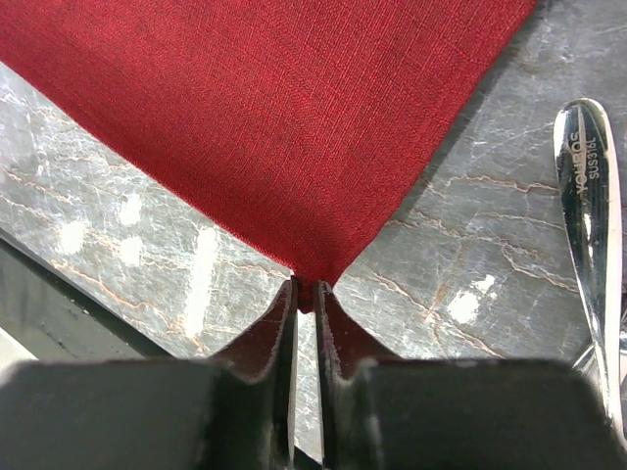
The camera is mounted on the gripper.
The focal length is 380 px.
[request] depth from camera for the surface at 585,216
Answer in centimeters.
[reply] Approx. 12.3 cm.
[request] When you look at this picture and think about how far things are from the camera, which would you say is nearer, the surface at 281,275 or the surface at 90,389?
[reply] The surface at 90,389.
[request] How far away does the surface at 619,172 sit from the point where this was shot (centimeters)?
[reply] Approx. 11.7 cm.
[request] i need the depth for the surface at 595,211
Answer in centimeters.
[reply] Approx. 12.1 cm.
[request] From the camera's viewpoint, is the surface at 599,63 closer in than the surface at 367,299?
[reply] Yes.
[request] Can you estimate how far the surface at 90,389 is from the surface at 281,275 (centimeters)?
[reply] Approx. 16.5 cm.
